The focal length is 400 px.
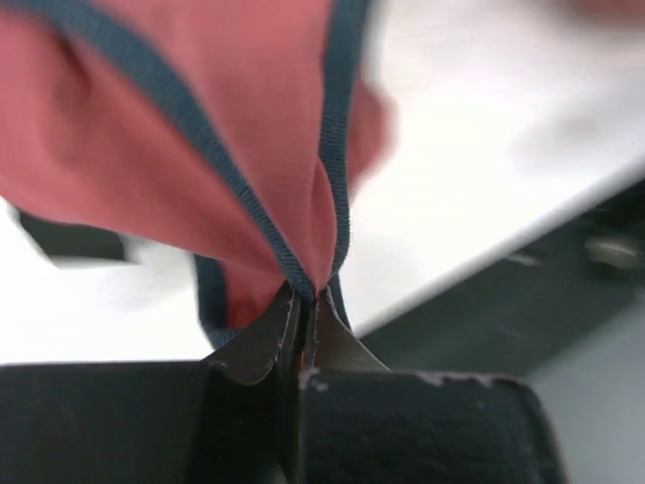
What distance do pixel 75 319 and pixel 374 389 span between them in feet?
0.806

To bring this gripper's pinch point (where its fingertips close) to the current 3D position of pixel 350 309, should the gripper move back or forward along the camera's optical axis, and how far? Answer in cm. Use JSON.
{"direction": "forward", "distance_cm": 13.2}

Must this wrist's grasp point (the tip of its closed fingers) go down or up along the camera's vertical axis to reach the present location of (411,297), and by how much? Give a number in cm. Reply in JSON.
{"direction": "down", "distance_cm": 2.1}

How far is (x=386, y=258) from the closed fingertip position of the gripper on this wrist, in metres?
0.140

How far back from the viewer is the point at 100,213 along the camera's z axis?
147mm

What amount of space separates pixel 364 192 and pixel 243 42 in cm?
12.4

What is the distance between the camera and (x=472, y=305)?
12.41 inches

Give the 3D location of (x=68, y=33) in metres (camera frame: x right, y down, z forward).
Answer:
(-0.094, -0.079, 0.146)

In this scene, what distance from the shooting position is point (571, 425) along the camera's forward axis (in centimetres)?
40.5

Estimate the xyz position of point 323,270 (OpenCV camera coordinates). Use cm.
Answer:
(0.1, 0.8, 12.8)

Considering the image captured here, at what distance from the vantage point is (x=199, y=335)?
0.830ft

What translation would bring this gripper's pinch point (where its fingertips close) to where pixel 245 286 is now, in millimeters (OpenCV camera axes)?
(-25, -1, 8)

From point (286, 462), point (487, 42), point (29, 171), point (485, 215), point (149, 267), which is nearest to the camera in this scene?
point (286, 462)

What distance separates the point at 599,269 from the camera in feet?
1.124

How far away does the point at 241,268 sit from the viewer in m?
0.155

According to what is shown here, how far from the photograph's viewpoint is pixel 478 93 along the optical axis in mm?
263

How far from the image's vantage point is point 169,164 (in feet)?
0.502

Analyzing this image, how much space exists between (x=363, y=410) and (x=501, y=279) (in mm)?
320

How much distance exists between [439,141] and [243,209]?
0.564 feet

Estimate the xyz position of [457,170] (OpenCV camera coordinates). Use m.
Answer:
(0.095, -0.053, 0.276)

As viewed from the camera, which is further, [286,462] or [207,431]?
[286,462]

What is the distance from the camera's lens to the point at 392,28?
23.4 centimetres

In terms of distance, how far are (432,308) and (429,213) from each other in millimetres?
76

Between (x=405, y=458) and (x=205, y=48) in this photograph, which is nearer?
(x=405, y=458)

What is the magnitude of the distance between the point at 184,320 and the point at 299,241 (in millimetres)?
150

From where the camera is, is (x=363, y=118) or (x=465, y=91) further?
(x=465, y=91)

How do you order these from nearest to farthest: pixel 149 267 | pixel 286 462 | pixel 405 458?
pixel 405 458, pixel 286 462, pixel 149 267
